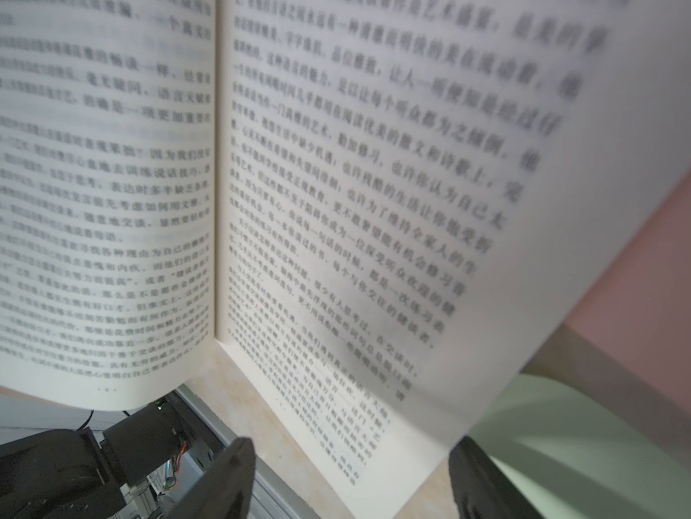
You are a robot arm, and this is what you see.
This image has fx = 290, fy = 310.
What is the distance between the camera and the pale green sticky note at x=568, y=449 (centimeters)? Answer: 7.5 cm.
is the pink sticky note at x=681, y=252 nearer to camera compared to the spot at x=284, y=158 Answer: Yes.
Which is closer to where the photo was taken from, the spot at x=527, y=333 or the spot at x=71, y=187? Answer: The spot at x=527, y=333.
Determine whether the spot at x=327, y=346 or the spot at x=432, y=275 is closer to the camera. Answer: The spot at x=432, y=275.
